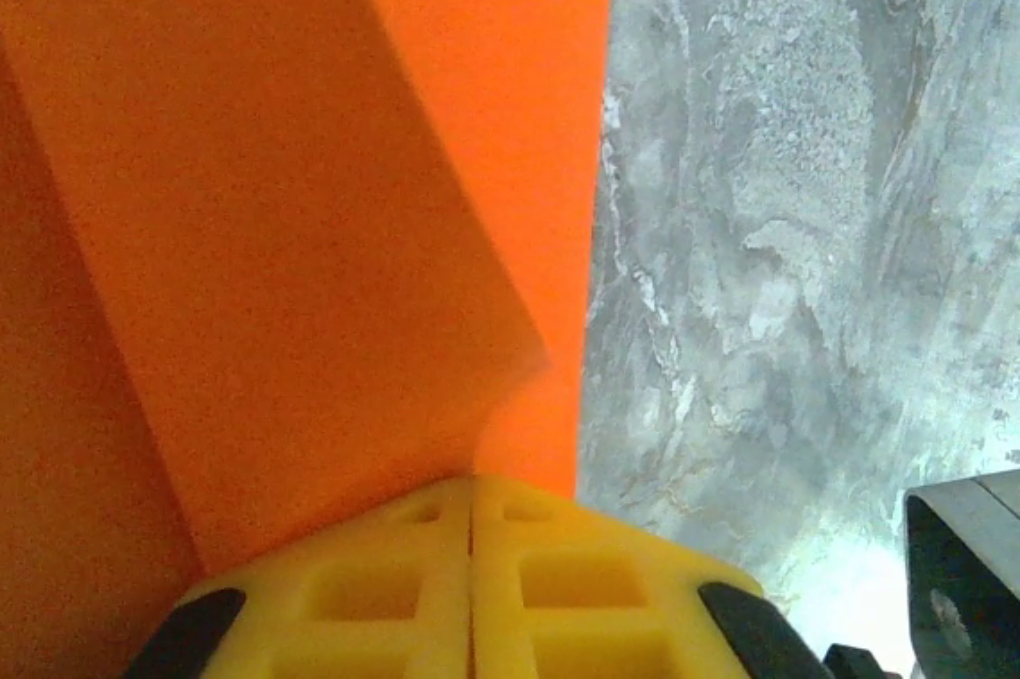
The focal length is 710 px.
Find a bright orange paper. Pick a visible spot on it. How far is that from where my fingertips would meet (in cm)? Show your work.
Where the fingertips would meet: pixel (465, 514), depth ≈ 9.3 cm
Bright orange paper: pixel (325, 334), depth ≈ 7.1 cm
Ahead = object depth - fingertip depth = 7.1 - 9.3 = -2.2 cm
Right of the fingertips ≈ -1.4 cm
Down from the fingertips ≈ -2.7 cm
Distance = √(ahead² + right² + down²) = √((-2.2)² + (-1.4)² + (-2.7)²) = 3.8 cm
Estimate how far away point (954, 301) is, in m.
0.296
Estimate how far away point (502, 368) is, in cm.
9.1
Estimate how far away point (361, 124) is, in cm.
6.8
